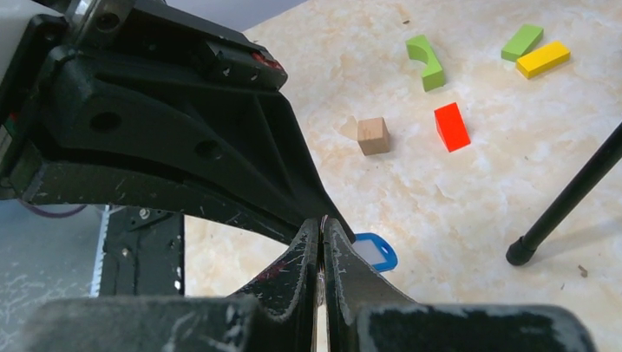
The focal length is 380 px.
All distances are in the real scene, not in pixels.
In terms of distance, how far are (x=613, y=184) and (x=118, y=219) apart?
0.581 m

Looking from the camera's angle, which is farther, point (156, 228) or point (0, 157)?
point (156, 228)

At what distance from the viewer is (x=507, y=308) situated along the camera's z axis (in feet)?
0.106

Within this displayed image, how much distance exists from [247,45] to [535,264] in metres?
0.299

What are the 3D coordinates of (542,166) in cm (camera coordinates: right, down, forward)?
(22.8, -1.0, 35.4)

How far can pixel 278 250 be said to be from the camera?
42.0 cm

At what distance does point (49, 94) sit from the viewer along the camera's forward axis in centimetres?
10.3

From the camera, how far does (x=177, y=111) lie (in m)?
0.116

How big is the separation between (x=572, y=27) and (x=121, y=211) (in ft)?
2.072

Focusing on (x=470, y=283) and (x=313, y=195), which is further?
(x=470, y=283)

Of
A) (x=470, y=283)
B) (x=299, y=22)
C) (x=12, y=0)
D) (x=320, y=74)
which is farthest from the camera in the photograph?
(x=299, y=22)

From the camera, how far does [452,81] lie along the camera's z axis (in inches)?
17.78

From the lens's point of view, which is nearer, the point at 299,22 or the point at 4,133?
the point at 4,133

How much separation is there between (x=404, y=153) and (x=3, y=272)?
0.595 meters

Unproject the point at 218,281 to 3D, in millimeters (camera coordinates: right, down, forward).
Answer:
(-103, 118, 427)

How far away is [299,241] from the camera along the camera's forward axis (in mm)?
114

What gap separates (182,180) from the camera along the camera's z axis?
0.444 feet

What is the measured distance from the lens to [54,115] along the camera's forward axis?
4.07 inches

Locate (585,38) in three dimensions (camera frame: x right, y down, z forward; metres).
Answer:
(0.319, -0.159, 0.412)

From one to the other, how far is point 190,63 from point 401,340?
134 mm

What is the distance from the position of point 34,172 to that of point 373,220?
0.321 m

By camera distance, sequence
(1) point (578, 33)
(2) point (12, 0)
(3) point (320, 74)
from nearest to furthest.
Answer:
(2) point (12, 0) < (1) point (578, 33) < (3) point (320, 74)

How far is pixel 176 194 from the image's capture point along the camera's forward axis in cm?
13.8
